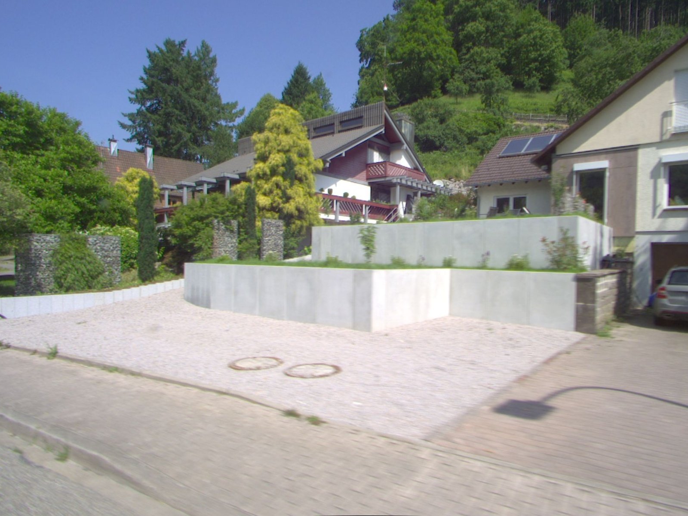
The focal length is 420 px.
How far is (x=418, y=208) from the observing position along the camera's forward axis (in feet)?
79.9

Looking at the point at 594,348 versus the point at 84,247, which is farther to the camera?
the point at 84,247

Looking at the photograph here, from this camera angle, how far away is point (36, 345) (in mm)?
7462

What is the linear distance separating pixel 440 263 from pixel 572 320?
15.1 ft

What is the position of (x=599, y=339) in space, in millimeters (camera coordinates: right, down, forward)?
(5136, 1570, 8218)

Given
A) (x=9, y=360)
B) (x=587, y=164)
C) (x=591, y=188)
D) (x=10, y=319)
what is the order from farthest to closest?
(x=591, y=188) → (x=587, y=164) → (x=10, y=319) → (x=9, y=360)

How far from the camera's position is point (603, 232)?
1285 cm

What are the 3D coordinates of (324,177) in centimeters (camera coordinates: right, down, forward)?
(-112, -441, 2434)

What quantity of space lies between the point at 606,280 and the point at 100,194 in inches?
853

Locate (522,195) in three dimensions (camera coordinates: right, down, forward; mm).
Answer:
(8936, -3044, 20760)

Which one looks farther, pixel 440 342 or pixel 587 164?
pixel 587 164

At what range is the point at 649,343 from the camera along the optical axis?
786cm

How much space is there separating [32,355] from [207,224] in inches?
360

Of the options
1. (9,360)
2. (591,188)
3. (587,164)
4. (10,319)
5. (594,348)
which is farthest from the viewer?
(591,188)

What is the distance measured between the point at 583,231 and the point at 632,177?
5.45 metres

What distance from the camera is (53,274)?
42.2 ft

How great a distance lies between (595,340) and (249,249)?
388 inches

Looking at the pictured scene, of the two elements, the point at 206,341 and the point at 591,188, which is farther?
the point at 591,188

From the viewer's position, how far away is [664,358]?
6.46 metres

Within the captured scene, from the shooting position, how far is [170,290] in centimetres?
1375

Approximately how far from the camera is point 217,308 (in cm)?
1146

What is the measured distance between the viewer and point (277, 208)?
20.0m

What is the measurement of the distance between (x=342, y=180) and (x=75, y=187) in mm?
14006
